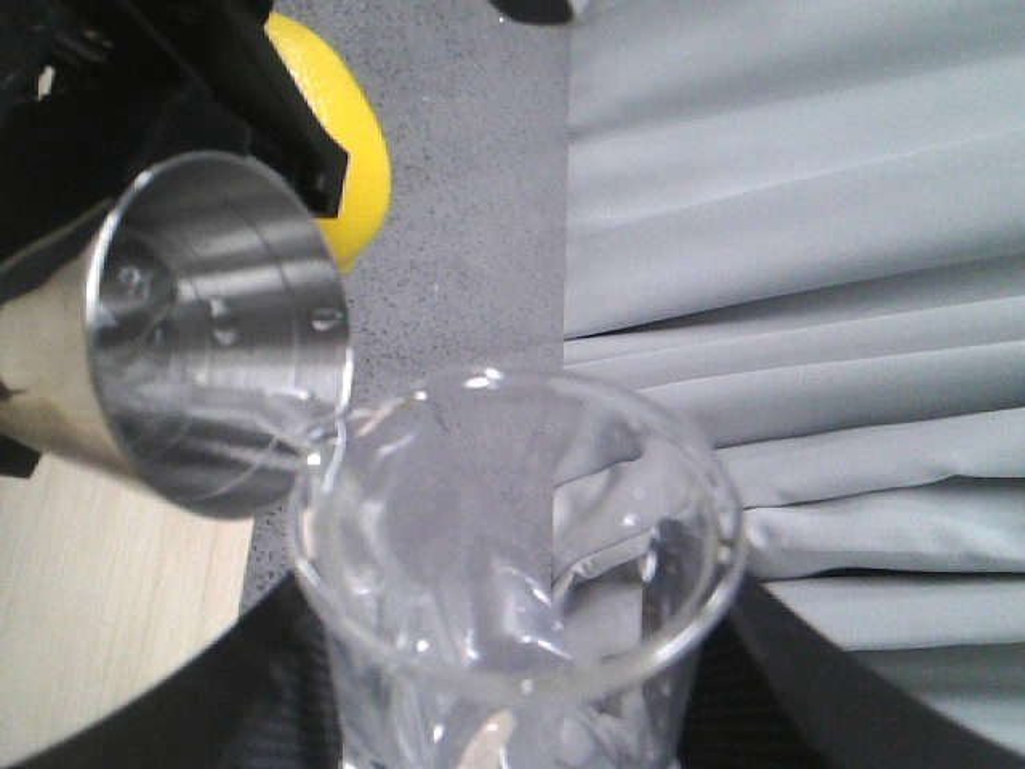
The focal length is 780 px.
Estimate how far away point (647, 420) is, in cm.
14.5
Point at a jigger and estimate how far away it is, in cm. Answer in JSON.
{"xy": [176, 324], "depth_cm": 11.5}
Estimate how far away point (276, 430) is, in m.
0.116
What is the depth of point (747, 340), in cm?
55.4
